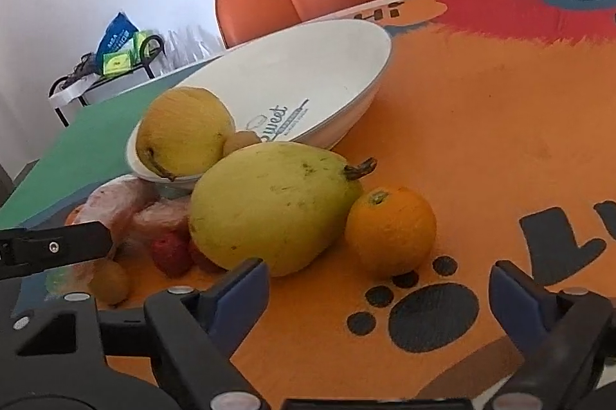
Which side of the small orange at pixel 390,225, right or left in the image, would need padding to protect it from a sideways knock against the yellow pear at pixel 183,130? Left.
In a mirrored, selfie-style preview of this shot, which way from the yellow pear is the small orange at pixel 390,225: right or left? Left.
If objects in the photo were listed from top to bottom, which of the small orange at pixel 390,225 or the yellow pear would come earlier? The yellow pear.
